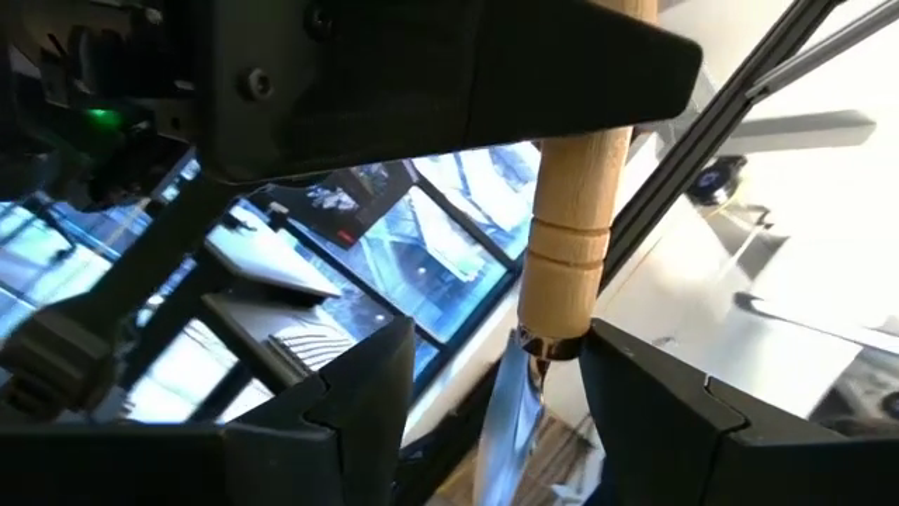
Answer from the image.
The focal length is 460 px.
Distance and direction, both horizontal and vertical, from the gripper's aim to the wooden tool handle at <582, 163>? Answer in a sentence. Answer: The alignment correction needed for the wooden tool handle at <582, 163> in the gripper frame is 0.5 in right and 1.7 in up.
